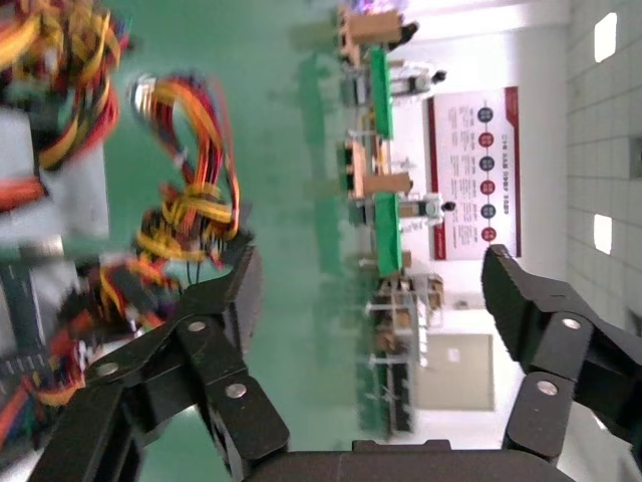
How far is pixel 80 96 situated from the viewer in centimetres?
27.8

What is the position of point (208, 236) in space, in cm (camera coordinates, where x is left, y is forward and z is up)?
(7.8, 30.7, 0.3)

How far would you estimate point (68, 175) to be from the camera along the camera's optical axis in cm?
27.9

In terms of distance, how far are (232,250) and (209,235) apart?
0.066 ft

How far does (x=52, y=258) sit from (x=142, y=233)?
5.3 centimetres

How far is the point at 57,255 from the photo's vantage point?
272 mm

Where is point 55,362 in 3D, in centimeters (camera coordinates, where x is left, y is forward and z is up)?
(15.9, 26.8, -7.3)

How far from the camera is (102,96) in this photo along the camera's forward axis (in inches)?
11.29

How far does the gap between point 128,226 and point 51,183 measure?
7.8 centimetres

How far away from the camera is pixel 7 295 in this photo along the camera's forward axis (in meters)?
0.245

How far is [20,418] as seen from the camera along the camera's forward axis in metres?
0.249

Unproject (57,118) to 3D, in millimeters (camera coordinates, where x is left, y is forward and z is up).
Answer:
(156, 267, 72)

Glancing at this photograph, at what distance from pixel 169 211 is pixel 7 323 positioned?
11.0cm

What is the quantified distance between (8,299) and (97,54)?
0.153 metres

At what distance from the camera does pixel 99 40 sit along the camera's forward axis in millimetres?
274

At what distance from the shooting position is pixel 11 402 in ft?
0.809

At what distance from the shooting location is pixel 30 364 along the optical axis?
25.5 cm
